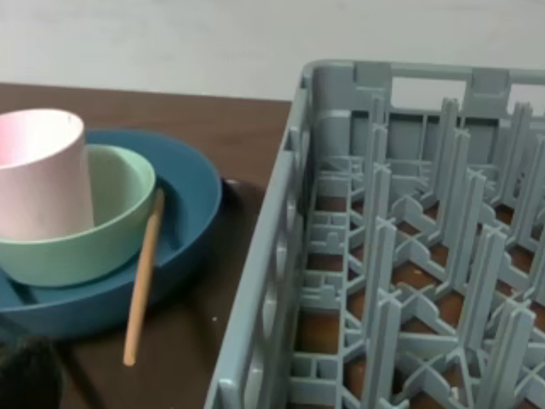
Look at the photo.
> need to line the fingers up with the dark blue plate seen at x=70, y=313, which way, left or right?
left
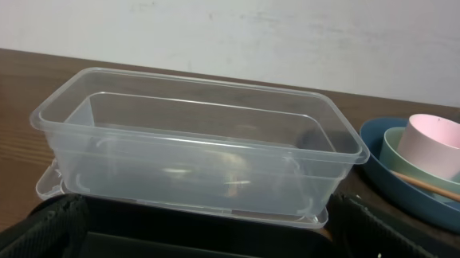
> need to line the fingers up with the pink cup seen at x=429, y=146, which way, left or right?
right
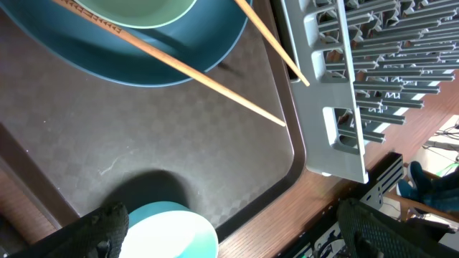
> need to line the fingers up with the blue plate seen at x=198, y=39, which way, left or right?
left
